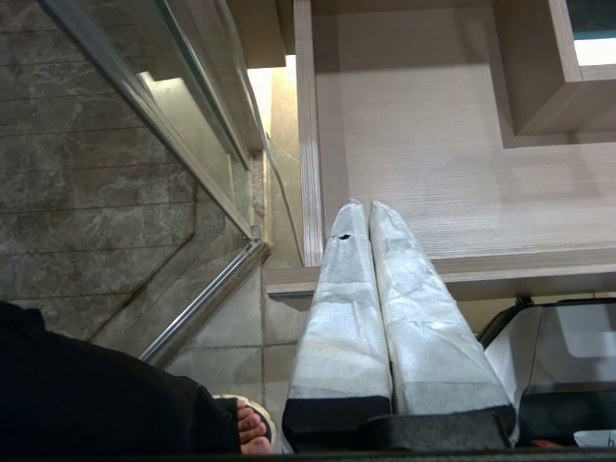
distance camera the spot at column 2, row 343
256 millimeters
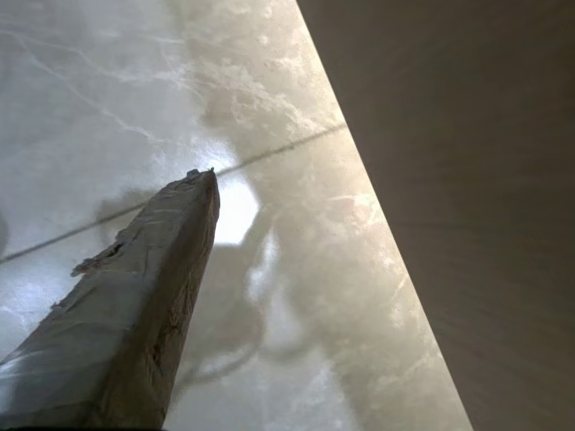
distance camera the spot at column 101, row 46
514 millimeters
